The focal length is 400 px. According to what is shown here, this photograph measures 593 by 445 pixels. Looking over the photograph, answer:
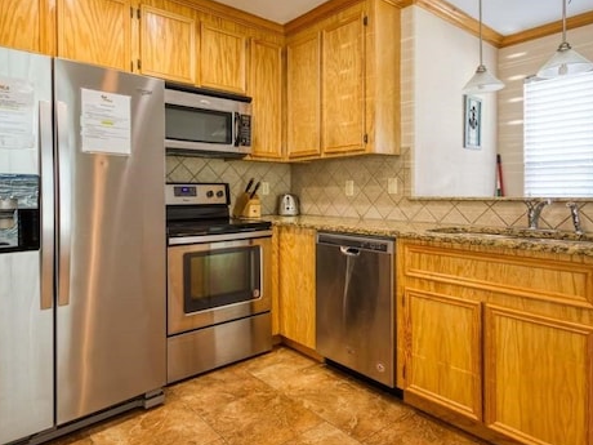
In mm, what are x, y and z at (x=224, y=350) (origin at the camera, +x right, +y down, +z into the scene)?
(-466, 828, 2623)

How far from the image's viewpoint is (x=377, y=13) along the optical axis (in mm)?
2606

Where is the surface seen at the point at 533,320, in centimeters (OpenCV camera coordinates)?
(97, 40, 165)

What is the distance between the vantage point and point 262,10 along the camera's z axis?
297 centimetres

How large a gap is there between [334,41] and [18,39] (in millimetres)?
1946

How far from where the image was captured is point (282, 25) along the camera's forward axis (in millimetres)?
3221

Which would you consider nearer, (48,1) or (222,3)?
(48,1)

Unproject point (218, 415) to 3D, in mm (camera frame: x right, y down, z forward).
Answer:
(-405, 1002, 2105)

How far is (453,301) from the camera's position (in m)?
1.92

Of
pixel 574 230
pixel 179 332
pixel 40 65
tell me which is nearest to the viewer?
pixel 40 65

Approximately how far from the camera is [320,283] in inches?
103

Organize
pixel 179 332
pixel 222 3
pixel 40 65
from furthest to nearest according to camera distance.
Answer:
pixel 222 3 → pixel 179 332 → pixel 40 65

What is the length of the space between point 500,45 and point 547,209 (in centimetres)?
202

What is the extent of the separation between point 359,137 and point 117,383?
2038 millimetres

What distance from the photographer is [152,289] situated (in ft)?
6.98

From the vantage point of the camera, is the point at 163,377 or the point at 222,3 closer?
the point at 163,377

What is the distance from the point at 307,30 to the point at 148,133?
1.69 m

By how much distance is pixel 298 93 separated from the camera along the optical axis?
10.5 ft

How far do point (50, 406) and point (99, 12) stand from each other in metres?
2.17

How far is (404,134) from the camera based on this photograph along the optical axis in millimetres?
2760

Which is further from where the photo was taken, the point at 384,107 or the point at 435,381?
the point at 384,107

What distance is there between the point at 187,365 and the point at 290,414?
714mm

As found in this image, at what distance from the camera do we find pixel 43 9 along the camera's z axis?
7.13 ft
